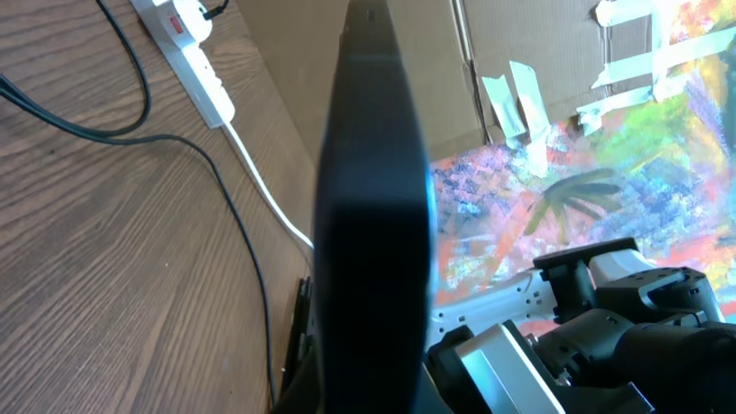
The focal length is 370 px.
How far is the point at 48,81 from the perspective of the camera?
11.14 inches

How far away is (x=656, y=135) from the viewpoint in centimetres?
96.0

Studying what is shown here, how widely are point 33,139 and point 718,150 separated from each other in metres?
1.36

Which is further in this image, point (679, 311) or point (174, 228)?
point (174, 228)

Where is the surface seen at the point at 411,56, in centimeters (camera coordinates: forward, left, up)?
(84.6, -9.6, 34.1)

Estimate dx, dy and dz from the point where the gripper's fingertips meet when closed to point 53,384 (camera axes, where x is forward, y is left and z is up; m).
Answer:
(0.126, 0.188, -0.072)

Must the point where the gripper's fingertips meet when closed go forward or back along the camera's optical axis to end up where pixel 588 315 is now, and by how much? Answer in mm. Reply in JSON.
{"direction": "forward", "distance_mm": 158}

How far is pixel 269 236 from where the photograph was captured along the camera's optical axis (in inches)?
22.62

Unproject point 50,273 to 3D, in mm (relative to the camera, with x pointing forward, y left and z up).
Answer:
(240, 207, -43)

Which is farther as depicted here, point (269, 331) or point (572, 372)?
point (269, 331)

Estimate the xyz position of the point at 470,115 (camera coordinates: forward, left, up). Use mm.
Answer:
(923, -252, 227)

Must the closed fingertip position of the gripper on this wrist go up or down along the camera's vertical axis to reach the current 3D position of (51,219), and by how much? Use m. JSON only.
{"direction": "up", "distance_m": 0.026}

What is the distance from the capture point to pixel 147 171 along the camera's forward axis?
0.36 meters

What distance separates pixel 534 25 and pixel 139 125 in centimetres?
81.5

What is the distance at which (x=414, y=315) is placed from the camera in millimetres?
50

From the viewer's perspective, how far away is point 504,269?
1.17m

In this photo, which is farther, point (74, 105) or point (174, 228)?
point (174, 228)

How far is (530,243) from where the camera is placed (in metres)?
1.12

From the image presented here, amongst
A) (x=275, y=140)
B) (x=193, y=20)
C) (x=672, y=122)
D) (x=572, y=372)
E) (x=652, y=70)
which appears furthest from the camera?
(x=672, y=122)

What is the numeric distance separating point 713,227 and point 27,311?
1.48 m

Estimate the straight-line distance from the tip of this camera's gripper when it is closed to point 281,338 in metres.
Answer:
0.45

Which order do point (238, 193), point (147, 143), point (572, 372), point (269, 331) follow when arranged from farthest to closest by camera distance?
point (238, 193)
point (269, 331)
point (147, 143)
point (572, 372)

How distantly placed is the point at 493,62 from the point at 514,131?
0.18 meters

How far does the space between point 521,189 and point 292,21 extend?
0.72 metres

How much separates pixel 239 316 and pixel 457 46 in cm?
72.5

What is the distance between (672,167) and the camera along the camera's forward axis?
1.00 m

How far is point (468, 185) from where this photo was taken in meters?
1.03
